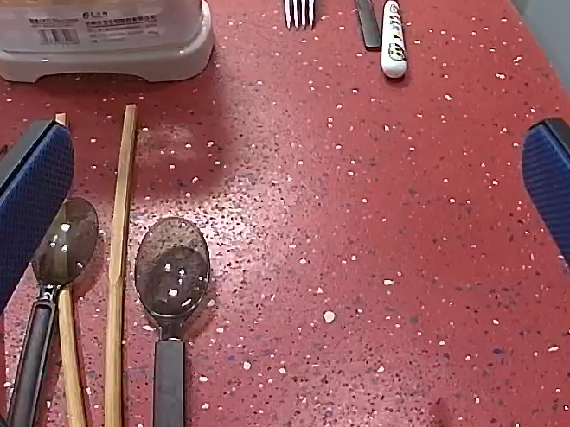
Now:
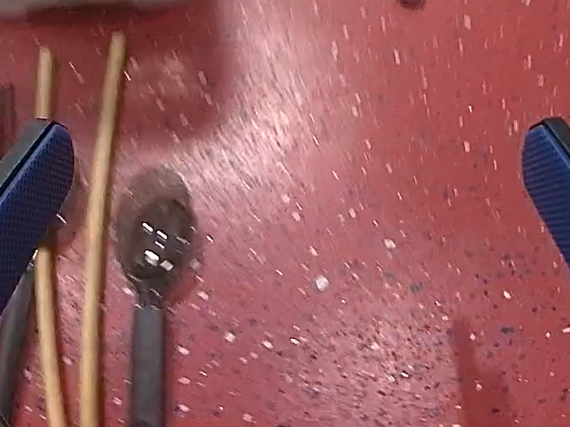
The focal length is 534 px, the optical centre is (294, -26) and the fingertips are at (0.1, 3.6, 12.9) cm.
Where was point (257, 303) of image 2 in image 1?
[270, 336]
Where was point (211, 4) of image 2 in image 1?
[215, 81]
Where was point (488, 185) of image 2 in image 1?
[472, 233]
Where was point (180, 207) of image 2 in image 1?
[195, 252]
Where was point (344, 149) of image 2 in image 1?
[342, 205]
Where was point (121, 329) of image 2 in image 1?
[142, 362]
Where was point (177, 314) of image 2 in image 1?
[196, 347]
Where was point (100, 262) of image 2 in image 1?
[120, 303]
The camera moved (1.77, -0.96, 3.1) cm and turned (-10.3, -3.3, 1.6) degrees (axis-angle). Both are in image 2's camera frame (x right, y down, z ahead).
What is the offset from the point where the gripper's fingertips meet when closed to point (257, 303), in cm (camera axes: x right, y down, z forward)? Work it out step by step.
Match in image 1: (270, 336)
Lens distortion: too large to triangulate
Depth ≈ 16.1 cm
Right of the camera ≈ -1.3 cm
Down from the camera ≈ 11.6 cm
Offset = (right, down, depth) - fingertips = (-1.3, 11.6, 16.1) - (0.1, 3.6, 12.9) = (-1.4, 8.0, 3.2) cm
Would the fingertips close on that exact spot? no
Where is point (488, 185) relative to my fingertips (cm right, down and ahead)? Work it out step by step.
Match in image 1: (472, 233)
Lens distortion: too large to triangulate
Depth ≈ 19.1 cm
Right of the camera ≈ 7.7 cm
Down from the camera ≈ 8.4 cm
Offset = (right, down, depth) - fingertips = (7.7, 8.4, 19.1) - (0.1, 3.6, 12.9) = (7.6, 4.8, 6.2) cm
Would the fingertips close on that exact spot? no
